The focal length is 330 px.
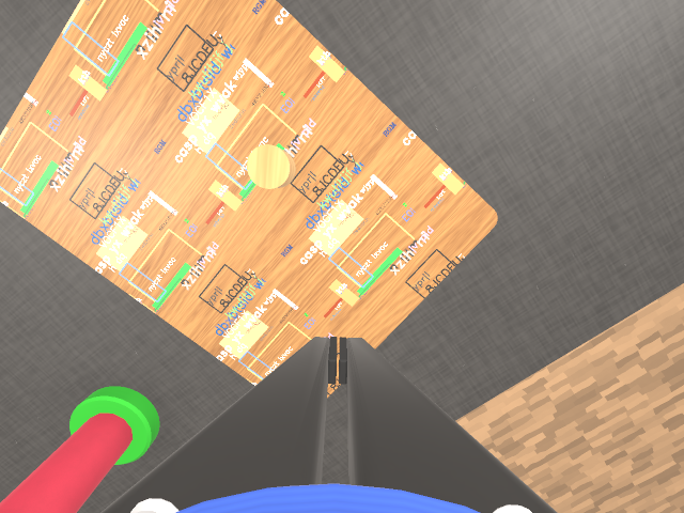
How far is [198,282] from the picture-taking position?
13.43 inches

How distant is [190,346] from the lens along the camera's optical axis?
0.358 meters

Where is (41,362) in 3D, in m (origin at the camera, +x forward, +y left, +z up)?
(0.362, 0.335, -0.118)

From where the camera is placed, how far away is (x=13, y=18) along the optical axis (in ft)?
0.937

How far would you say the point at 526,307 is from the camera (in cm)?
34.9

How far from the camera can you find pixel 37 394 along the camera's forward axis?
37.1 centimetres

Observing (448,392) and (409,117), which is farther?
(448,392)

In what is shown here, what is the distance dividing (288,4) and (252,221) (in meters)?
0.195

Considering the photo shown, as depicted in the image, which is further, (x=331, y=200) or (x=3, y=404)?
(x=3, y=404)

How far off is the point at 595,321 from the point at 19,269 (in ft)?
2.011

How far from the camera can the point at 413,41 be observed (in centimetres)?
29.1

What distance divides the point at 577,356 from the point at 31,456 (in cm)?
144.7

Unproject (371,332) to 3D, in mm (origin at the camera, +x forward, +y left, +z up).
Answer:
(355, -32, -83)

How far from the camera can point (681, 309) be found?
1125mm

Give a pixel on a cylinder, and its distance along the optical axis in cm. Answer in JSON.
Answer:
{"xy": [270, 167], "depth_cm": 27.7}

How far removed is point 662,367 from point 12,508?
169.9 cm

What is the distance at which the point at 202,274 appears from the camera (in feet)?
1.112

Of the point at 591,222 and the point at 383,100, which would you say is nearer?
the point at 383,100
